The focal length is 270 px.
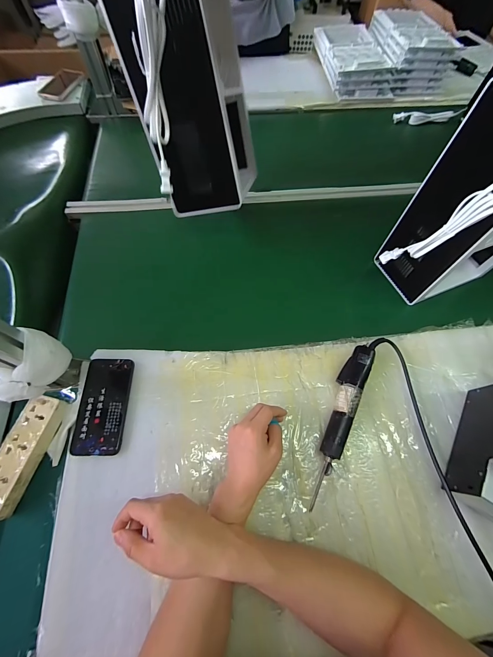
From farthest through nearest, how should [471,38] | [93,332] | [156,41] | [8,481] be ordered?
[471,38] → [93,332] → [8,481] → [156,41]

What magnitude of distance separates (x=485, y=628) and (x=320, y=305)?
0.63m

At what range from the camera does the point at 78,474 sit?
0.42 m

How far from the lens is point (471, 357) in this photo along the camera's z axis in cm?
52.5

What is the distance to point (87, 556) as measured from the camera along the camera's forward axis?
0.37 meters

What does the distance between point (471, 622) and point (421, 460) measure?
196 mm

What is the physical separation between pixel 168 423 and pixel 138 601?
8.83 inches

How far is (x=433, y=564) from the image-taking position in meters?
0.39

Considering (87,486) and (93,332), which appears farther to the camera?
(93,332)

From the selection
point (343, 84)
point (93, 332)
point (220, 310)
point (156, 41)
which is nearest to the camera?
point (156, 41)

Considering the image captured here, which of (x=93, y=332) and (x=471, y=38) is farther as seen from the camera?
(x=471, y=38)

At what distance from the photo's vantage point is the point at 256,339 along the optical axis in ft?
2.77

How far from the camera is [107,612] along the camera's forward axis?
35.5 centimetres

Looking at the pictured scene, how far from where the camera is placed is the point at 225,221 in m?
0.78

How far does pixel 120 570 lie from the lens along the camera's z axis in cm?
37.0

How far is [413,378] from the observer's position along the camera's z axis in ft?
1.66

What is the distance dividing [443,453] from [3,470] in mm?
685

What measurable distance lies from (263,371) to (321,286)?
37.4 centimetres

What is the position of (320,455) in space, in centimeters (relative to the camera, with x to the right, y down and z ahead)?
(12.1, 20.8, 44.1)

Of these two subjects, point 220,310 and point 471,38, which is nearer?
point 220,310

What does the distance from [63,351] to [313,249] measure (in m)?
0.62

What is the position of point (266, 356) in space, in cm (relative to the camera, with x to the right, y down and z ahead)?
(3.7, 5.3, 51.2)

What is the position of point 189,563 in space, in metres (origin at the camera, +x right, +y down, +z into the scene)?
(-0.062, 0.255, 0.294)
